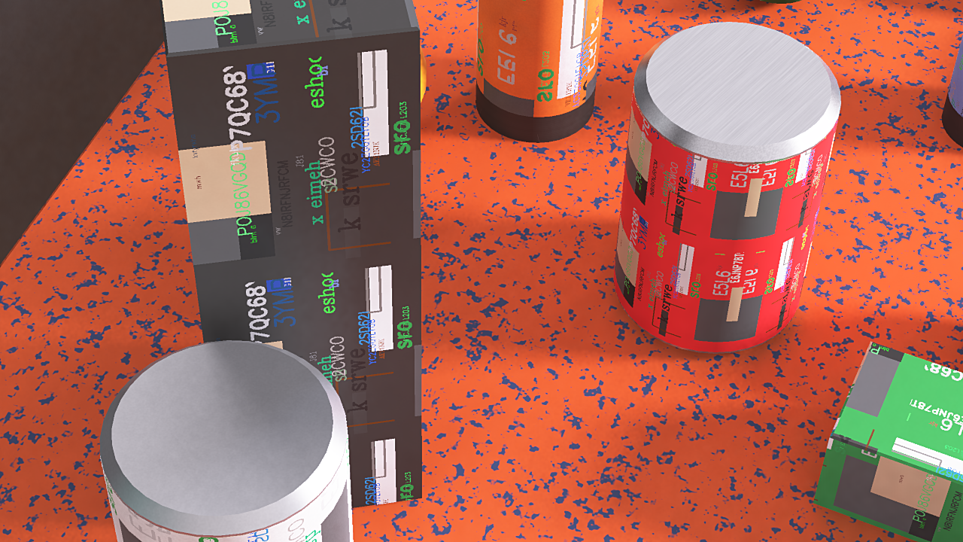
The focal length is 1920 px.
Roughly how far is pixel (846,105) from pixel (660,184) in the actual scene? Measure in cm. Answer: 18.6 centimetres.
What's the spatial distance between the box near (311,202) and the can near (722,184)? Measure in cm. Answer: 16.8 centimetres.
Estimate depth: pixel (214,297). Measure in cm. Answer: 59.5 centimetres.
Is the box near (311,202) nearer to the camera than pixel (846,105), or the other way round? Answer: The box near (311,202).
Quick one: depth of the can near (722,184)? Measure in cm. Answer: 67.1 centimetres.
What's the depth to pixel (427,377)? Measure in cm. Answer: 73.2 centimetres.
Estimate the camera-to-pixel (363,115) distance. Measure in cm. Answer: 55.1 centimetres.
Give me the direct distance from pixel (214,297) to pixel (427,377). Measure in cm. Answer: 15.4 centimetres.
